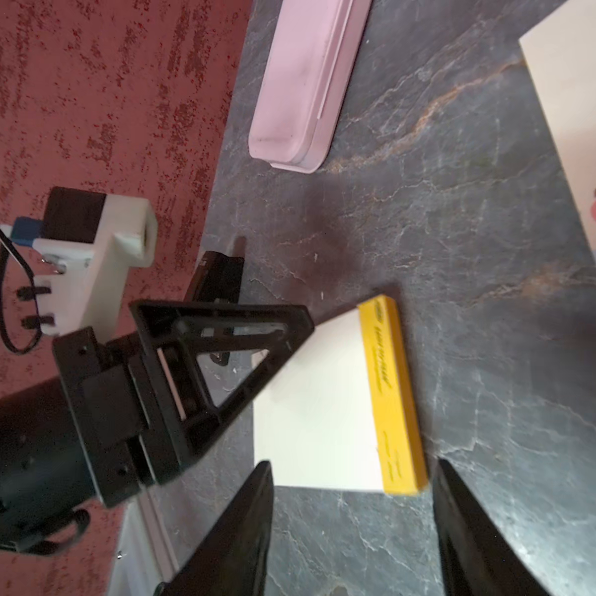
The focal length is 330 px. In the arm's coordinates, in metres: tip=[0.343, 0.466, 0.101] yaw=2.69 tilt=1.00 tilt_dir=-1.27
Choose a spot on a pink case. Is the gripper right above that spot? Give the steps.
Pink case: pixel (319, 32)
Going straight down, the gripper lands at: (484, 440)
Gap right in the picture ≈ -0.082 m
Gap up in the picture ≈ 0.243 m
Picture right, in the arm's axes = (cos(yaw), sin(yaw)) = (cos(2.69), sin(2.69)) = (-0.900, 0.436)
Picture up, in the arm's axes = (-sin(yaw), cos(yaw)) = (-0.436, -0.900)
Move = gap right * picture right + gap up * picture up = -0.082 * (-0.900, 0.436) + 0.243 * (-0.436, -0.900) = (-0.032, -0.254) m
New position = tip + move = (0.343, 0.466) + (-0.032, -0.254) = (0.311, 0.212) m
Distance to move = sqrt((-0.032)^2 + (-0.254)^2) = 0.256 m
Lined up (within 0.02 m)? 0.256 >= 0.02, so no
